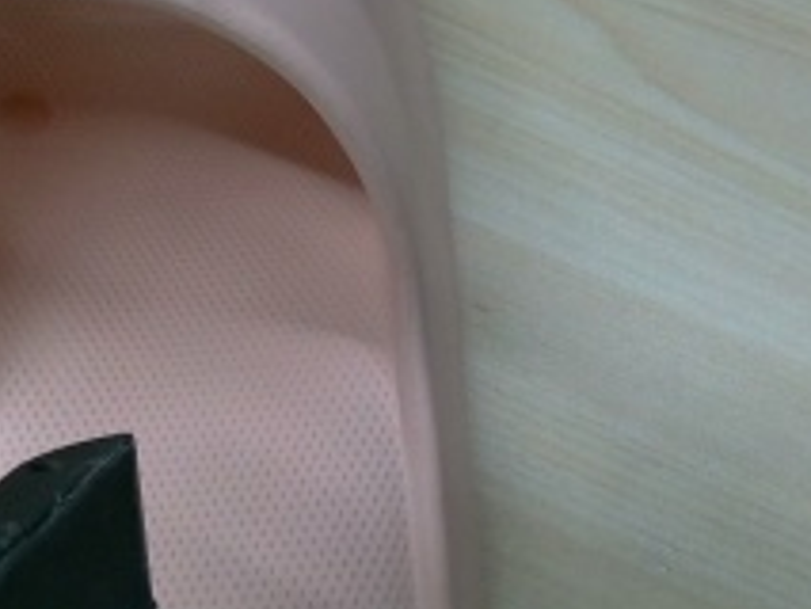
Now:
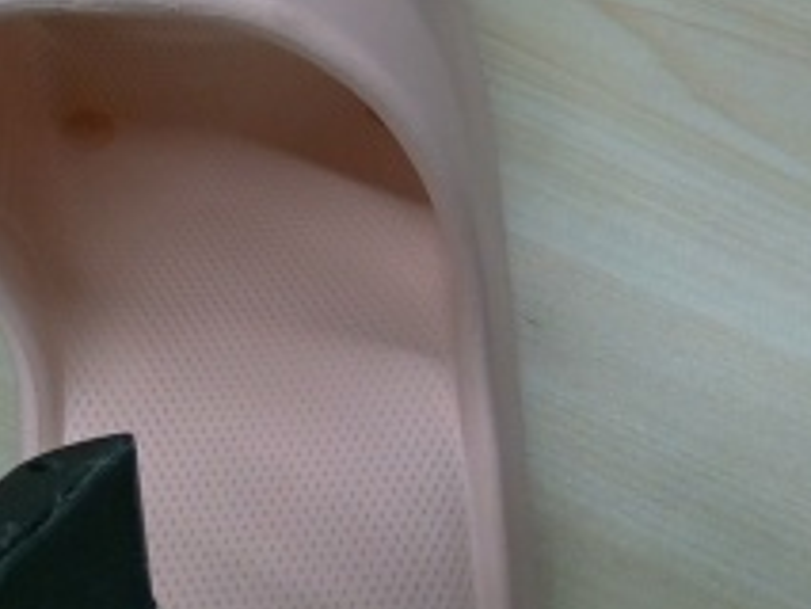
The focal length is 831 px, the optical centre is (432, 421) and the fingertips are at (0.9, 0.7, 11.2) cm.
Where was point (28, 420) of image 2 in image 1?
out of view
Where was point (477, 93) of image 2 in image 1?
[420, 75]
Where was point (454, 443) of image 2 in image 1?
[393, 430]
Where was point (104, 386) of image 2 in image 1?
[38, 375]
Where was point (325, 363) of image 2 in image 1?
[264, 350]
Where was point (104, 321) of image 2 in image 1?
[38, 308]
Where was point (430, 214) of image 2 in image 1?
[366, 200]
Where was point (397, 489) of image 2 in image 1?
[335, 476]
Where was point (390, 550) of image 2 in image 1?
[327, 538]
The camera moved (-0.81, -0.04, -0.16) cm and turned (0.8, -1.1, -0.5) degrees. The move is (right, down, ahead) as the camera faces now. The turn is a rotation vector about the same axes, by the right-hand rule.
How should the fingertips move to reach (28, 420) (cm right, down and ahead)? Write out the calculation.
In image 1: out of view, so can't triangulate
Depth: about 14.7 cm
Right of the camera = (x - centre x) * depth / focal length = (28 - 432) * 14.7 / 831 = -7.1 cm
Down from the camera = (y - centre y) * depth / focal length = (420 - 421) * 14.7 / 831 = 0.0 cm
From the fingertips = (right, down, depth) - fingertips = (-7.1, 0.0, 14.7) - (0.9, 0.7, 11.2) = (-8.0, -0.7, 3.5) cm
Between the fingers? no
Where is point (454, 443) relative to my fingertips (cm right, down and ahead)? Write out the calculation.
In image 1: (393, 430)
Lens distortion: small
With the camera's turn undone = (393, 430) rotated by (-0.8, 1.1, 0.5) degrees = (409, 441)
Disparity in x = 409 - 454 = -45 px
Pixels from centre = 409 - 432 = -23 px
Depth = (focal length * move right - pixels from centre * move ahead) / disparity = (831 * (-0.81) - (-23) * (-0.16)) / (-45) = (-673.11 - 3.68) / (-45) = -676.79 / (-45) = 15.0 cm
Right of the camera = (x - centre x) * depth / focal length = (454 - 432) * 15.0 / 831 = 0.4 cm
Down from the camera = (y - centre y) * depth / focal length = (443 - 421) * 15.0 / 831 = 0.4 cm
From the fingertips = (right, down, depth) - fingertips = (0.4, 0.4, 15.0) - (0.9, 0.7, 11.2) = (-0.5, -0.3, 3.8) cm
Between the fingers? no
